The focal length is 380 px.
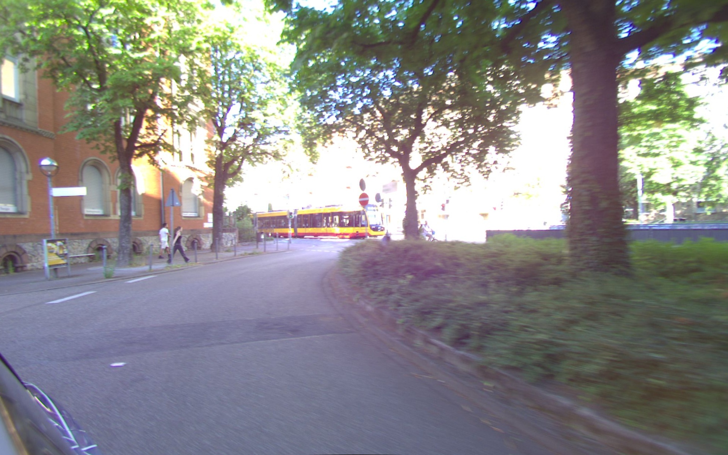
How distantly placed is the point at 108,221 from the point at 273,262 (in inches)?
343

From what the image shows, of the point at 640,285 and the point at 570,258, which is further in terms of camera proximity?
the point at 570,258

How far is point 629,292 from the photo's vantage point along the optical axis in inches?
147

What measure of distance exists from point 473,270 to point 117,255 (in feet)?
47.7

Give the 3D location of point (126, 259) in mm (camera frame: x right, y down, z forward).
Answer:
(-9282, 1289, 15160)

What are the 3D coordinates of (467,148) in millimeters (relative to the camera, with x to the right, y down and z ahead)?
(3715, -2581, 12881)

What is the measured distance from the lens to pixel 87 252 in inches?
671

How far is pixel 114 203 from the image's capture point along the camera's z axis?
1879 centimetres

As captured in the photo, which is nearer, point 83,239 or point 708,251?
point 708,251

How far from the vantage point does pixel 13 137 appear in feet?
44.7

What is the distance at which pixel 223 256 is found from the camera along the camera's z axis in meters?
20.4

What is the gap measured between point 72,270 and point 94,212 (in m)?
3.97

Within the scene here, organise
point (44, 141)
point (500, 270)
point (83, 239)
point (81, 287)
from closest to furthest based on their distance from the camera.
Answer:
point (500, 270) → point (81, 287) → point (44, 141) → point (83, 239)

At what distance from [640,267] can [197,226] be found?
2393 cm

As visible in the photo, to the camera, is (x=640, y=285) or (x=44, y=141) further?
(x=44, y=141)

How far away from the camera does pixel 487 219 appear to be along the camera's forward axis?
48.7 metres

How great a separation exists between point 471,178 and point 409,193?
38652mm

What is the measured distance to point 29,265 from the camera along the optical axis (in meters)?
14.0

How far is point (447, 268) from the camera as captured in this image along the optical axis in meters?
6.30

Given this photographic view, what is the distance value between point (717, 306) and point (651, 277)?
0.83 m

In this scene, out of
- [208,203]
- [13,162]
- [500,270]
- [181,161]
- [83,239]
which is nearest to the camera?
[500,270]

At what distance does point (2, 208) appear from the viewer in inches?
526

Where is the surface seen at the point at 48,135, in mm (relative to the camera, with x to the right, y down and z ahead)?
(-12353, -3526, 15088)
